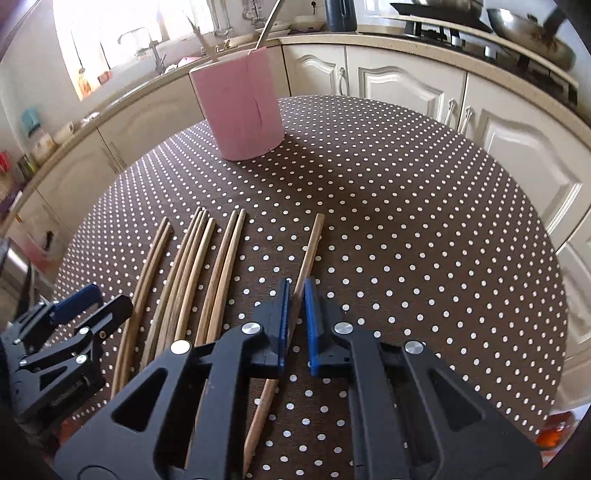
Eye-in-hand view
How much more distant from the viewpoint is the spot at pixel [242, 228] than the spot at pixel [408, 289], in inches? A rough figure will do. Leave out the unit. Answer: 2
Camera-to-spot at pixel [304, 265] range, in inches? A rough figure will do. Leave out the unit. Answer: 6
Between the spot at pixel [289, 160] and the spot at pixel [304, 265], what's the distance, in inches? A rough figure will do. Leave out the unit. Answer: 5
the depth at the spot at pixel [193, 119], in inches? A rough figure will do. Leave out the unit. Answer: 32
Which is more close to camera, the spot at pixel [289, 160] or the spot at pixel [389, 91]? Answer: spot at pixel [289, 160]
